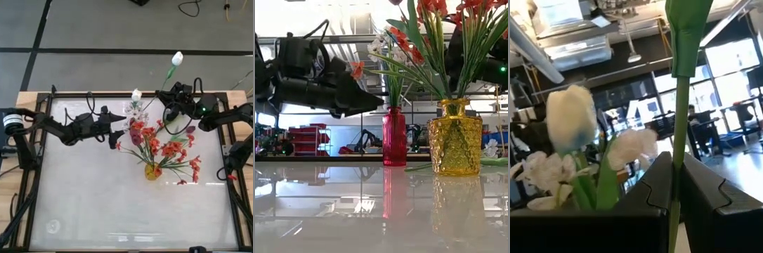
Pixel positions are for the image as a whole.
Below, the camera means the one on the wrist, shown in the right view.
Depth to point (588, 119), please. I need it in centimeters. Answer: Approx. 17.2 centimeters.
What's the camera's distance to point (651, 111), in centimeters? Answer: Approx. 486.1 centimeters.
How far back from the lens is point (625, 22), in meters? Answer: Approx. 3.932 meters.
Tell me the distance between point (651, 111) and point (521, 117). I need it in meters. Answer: Approx. 4.380 meters.
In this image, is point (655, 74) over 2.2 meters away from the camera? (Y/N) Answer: Y.
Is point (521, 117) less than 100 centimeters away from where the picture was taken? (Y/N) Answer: Y.
